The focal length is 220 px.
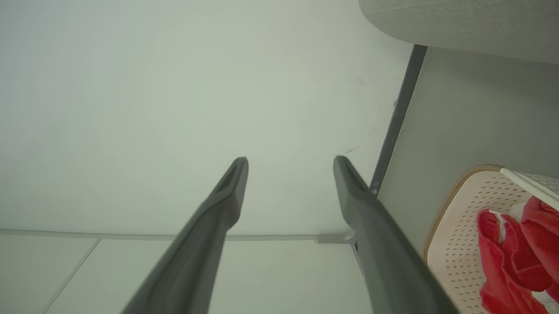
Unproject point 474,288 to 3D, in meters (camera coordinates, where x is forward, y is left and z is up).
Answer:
(0.441, -0.413, -0.243)

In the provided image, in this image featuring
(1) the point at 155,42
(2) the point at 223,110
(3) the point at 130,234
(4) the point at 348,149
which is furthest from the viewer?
(3) the point at 130,234

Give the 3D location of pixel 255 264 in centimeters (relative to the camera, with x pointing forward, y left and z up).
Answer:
(100.9, 11.6, -42.1)

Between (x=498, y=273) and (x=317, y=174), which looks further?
(x=317, y=174)

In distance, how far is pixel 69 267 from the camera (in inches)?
33.44

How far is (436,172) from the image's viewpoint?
25.96 inches

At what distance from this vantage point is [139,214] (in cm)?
97.7

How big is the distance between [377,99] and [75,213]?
137.3cm

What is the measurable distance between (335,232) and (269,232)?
348mm

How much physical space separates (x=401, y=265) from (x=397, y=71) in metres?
0.83

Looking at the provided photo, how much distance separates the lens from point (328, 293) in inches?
34.83

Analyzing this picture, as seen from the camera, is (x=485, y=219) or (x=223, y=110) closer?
(x=485, y=219)

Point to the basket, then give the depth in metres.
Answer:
(454, 218), 0.455 metres

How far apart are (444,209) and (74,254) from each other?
135.4 cm

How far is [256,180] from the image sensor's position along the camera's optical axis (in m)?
0.93

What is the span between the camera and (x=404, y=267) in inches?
2.54

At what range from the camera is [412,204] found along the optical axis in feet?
2.52

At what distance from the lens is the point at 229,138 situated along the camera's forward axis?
0.81m
